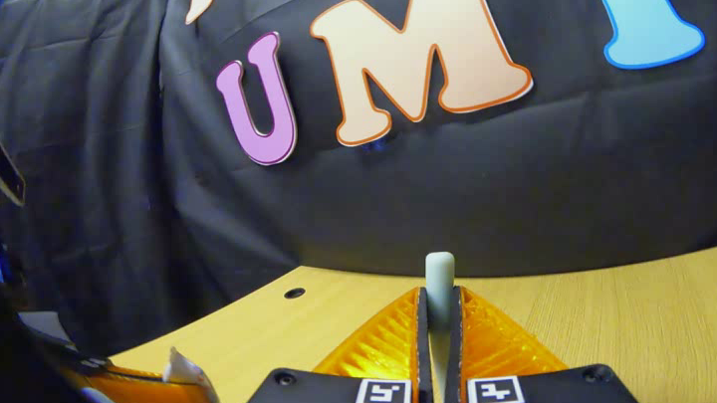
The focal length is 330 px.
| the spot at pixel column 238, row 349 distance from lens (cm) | 53.1 |
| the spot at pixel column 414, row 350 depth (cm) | 9.0 |
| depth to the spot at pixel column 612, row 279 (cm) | 33.4 |
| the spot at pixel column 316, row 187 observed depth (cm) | 72.3 |
